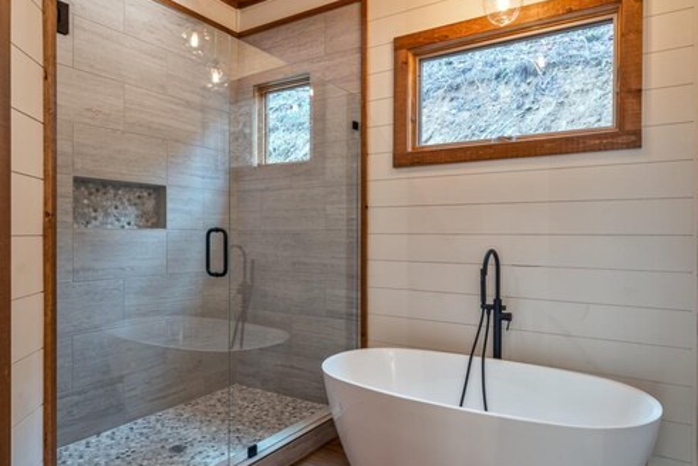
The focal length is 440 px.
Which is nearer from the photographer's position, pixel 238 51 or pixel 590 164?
pixel 590 164

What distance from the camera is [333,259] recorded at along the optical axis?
118 inches

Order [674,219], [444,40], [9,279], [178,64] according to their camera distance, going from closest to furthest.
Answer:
[9,279] < [674,219] < [444,40] < [178,64]

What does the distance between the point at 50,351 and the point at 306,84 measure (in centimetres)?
230

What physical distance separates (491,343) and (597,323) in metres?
0.54

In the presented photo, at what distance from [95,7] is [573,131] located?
8.79 ft

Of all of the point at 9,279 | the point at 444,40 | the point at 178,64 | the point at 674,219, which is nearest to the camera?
the point at 9,279

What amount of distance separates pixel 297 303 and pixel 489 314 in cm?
129

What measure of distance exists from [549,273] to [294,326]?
1.66 metres

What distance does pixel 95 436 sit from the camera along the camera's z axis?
2581 millimetres

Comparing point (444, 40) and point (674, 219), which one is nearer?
point (674, 219)

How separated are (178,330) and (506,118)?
8.12 ft

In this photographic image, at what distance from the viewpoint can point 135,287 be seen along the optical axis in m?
2.81

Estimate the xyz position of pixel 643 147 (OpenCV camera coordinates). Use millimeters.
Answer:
(1382, -405, 2028)

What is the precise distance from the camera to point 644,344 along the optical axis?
80.4 inches

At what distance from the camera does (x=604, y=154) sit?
6.94ft

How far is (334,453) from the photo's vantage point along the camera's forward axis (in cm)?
250

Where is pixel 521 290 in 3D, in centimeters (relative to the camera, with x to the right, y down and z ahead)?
(92, 31, 233)

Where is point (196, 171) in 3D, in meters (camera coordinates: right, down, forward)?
(-1.05, -0.43, 3.11)

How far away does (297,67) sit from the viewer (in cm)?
313

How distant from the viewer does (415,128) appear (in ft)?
8.83

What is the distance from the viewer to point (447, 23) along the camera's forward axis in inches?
99.8

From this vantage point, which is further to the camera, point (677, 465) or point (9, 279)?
point (677, 465)
